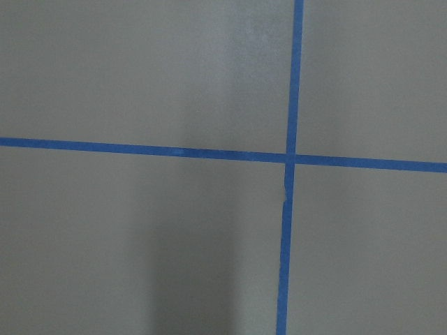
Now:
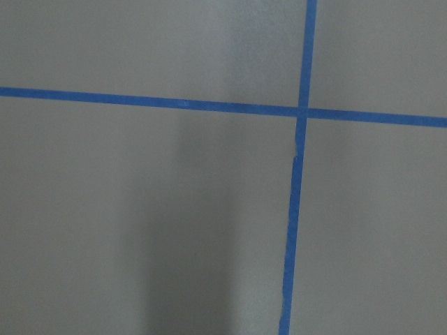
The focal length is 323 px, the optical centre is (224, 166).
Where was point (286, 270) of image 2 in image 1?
[278, 311]
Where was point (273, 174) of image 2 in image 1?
[264, 217]
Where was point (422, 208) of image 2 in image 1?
[407, 249]
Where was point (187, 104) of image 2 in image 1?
[181, 152]
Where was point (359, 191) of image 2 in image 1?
[346, 233]
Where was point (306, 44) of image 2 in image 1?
[292, 94]
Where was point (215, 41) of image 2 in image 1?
[207, 93]
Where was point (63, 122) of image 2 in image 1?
[65, 170]
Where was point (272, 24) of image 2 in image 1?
[260, 76]
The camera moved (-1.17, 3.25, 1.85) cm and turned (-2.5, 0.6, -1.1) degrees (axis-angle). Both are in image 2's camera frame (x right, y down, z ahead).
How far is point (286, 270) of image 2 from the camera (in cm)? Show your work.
Same point in image 1: (278, 311)
Lens distortion: small
With the camera's turn undone = (278, 311) rotated by (2.5, -0.6, 1.1) degrees = (271, 295)
Parallax in y = 295 - 270 = 25 px
Pixels from centre = 295 - 166 = 129 px
Depth = (focal length · move down - pixels from centre · move ahead) / parallax = (323 · 3.25 - 129 · 1.85) / 25 = (1049.75 - 238.65) / 25 = 811.1 / 25 = 32.4 cm
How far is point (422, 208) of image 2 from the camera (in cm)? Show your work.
Same point in image 1: (407, 249)
Lens distortion: small
With the camera's turn undone = (407, 249) rotated by (2.5, -0.6, 1.1) degrees = (399, 237)
Parallax in y = 237 - 208 = 29 px
Pixels from centre = 237 - 166 = 71 px
Depth = (focal length · move down - pixels from centre · move ahead) / parallax = (323 · 3.25 - 71 · 1.85) / 29 = (1049.75 - 131.35) / 29 = 918.4 / 29 = 31.7 cm
